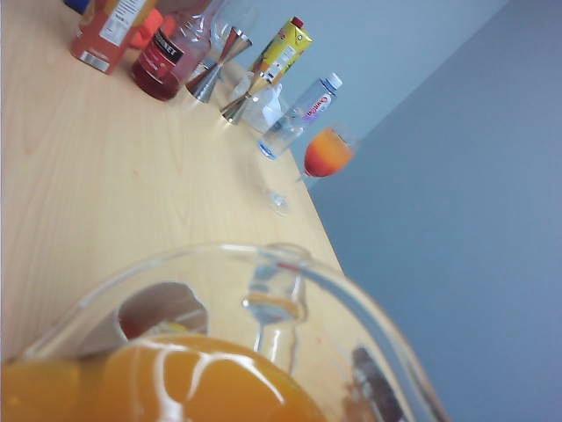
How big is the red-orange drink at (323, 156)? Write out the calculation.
Physical size ≈ 9.1 cm
Opposite edges: (307, 173), (341, 139)
Size in the image = √((341 - 307)² + (173 - 139)²) = 48 px
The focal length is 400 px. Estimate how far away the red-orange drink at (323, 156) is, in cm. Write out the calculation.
Distance from the camera = focal length · physical size / size in the image = 400 · 9.1 / 48 = 75.8 cm
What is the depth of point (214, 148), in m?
0.778
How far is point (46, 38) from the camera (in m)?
0.622
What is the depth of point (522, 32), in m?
2.015
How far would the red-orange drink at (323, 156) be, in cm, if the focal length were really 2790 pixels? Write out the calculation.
Distance from the camera = focal length · physical size / size in the image = 2790 · 9.1 / 48 = 528.9 cm
